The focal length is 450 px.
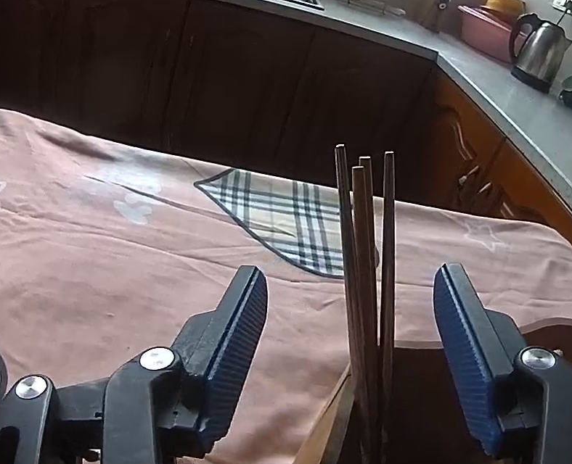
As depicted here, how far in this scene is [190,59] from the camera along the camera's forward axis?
1.163 metres

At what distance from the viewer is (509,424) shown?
68mm

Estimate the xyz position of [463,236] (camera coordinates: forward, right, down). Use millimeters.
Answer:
(520, 216, 10)

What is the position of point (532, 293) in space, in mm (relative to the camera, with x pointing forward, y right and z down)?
(461, 280, 80)

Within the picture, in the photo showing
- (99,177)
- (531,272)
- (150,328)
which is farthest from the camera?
(531,272)

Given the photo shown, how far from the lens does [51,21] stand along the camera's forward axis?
104.9cm

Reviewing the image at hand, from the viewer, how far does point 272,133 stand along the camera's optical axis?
1326mm

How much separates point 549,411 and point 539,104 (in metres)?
1.225

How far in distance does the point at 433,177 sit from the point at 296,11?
0.574 meters

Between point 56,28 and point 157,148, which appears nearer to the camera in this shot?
point 56,28

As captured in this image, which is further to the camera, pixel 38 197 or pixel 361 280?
pixel 38 197

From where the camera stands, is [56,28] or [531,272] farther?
[56,28]

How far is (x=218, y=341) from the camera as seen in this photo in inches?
3.51

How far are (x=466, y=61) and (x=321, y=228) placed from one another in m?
1.014

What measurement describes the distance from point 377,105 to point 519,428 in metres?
1.284

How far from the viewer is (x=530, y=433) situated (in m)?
0.065

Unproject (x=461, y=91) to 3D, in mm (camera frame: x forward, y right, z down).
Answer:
(1025, 439, -348)

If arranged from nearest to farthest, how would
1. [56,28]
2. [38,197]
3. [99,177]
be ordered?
[38,197]
[99,177]
[56,28]

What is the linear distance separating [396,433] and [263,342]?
0.543 ft

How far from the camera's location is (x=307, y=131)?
1.322 meters

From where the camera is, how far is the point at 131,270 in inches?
13.82

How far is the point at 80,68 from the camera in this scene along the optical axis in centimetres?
114.9

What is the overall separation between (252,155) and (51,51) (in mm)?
706
